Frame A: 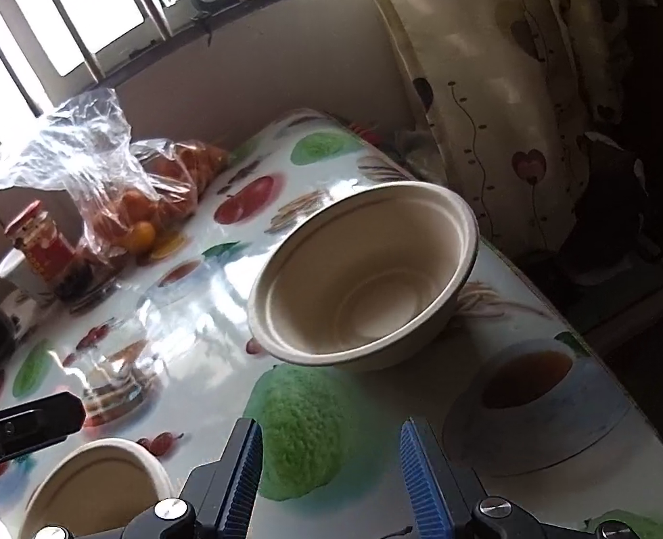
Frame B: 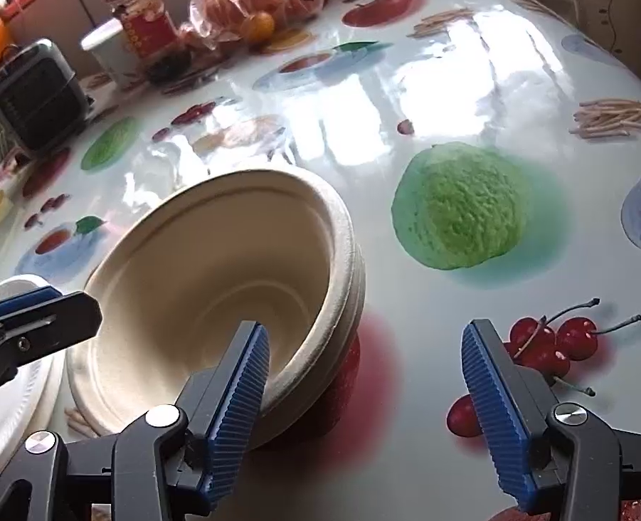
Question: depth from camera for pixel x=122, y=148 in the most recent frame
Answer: 40.6 centimetres

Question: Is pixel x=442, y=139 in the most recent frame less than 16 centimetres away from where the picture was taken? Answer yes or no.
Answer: no

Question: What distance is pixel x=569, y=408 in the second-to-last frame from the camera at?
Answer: 16.0 centimetres

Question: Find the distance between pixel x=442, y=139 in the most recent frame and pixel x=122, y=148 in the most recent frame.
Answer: 32.0 centimetres

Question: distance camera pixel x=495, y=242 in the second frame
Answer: 19.4 centimetres

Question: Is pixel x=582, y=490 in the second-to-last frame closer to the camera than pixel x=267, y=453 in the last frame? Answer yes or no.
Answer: yes

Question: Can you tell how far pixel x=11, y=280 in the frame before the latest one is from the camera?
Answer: 47.5 centimetres

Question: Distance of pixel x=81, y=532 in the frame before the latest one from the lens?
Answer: 18.1 centimetres

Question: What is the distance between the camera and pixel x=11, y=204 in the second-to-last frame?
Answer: 65.0 centimetres

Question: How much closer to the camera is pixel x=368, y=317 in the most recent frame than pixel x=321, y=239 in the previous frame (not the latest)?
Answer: 7.1 centimetres

